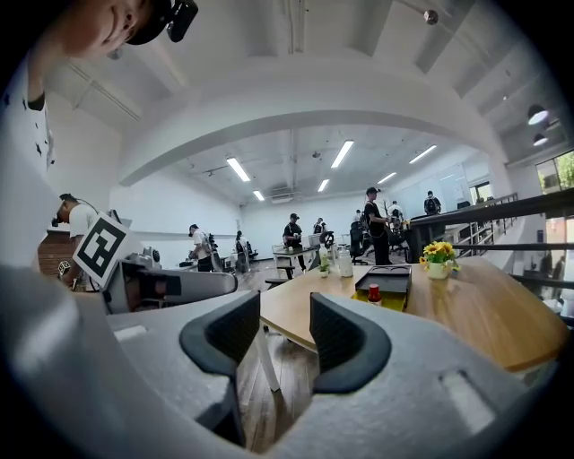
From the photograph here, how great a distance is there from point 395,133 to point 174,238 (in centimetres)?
656.6

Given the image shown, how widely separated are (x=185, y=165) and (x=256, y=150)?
6.252ft

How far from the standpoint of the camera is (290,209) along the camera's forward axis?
589.1 cm

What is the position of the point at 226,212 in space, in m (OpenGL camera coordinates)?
(-2.422, 0.616, -5.273)

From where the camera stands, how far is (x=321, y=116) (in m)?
1.092

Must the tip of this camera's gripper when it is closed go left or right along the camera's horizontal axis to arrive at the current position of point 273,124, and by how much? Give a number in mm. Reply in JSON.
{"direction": "left", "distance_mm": 108}

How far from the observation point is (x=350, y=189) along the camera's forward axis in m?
5.659

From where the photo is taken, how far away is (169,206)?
2.498m

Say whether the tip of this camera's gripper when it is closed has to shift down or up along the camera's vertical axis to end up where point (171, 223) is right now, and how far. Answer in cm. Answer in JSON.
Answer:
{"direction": "up", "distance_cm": 13.0}

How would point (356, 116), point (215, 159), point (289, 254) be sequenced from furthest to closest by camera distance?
point (215, 159) → point (289, 254) → point (356, 116)

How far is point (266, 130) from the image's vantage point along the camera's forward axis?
47.87 inches

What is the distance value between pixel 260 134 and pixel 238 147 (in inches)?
88.32

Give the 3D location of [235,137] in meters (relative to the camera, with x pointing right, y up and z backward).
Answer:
(-0.527, 0.939, -1.226)

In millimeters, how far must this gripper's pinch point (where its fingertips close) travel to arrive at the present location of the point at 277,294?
690

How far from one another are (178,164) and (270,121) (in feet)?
9.907

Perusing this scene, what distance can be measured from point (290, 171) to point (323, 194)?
192.5 cm

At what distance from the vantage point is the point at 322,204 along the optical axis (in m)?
5.753

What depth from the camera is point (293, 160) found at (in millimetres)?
4089

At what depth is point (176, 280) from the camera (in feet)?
0.354

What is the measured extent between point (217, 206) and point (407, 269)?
5.255 meters

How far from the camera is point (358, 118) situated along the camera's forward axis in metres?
1.120

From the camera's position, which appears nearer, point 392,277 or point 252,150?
point 392,277

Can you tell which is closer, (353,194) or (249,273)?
(249,273)

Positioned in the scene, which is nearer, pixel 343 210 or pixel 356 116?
pixel 356 116

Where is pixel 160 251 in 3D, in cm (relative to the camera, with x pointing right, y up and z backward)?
(-250.0, -49.0, -213.6)

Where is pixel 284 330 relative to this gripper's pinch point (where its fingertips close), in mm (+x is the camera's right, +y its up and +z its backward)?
(4, -302, -294)

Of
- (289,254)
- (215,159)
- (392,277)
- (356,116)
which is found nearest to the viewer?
(392,277)
